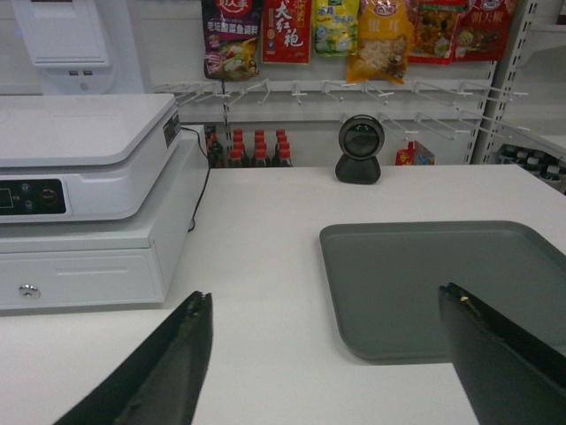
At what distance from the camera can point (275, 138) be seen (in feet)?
3.931

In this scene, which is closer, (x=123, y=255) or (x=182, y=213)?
(x=123, y=255)

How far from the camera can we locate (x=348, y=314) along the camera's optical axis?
417 millimetres

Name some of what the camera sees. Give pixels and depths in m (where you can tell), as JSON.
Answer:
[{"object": "white cash register", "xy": [85, 194], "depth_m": 0.351}, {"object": "tray", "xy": [398, 283]}]

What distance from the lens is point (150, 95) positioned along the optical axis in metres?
0.566

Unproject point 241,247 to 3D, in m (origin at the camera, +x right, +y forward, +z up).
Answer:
(-0.076, 0.542, -0.044)

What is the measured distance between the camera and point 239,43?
1.017 meters

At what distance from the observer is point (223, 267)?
1.633 feet

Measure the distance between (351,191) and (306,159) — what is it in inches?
23.13

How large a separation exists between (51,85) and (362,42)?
814mm

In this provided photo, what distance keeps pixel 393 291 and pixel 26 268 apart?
1.380ft

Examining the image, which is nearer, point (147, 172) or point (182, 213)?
point (147, 172)

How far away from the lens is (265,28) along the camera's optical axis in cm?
102.4

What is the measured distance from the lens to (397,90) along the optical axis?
1156mm

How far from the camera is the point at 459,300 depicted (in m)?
0.093

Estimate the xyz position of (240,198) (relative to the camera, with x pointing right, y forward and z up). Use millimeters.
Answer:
(-98, 680, 38)

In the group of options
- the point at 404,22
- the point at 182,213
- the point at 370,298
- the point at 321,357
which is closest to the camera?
the point at 321,357

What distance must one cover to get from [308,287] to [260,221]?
0.183 meters
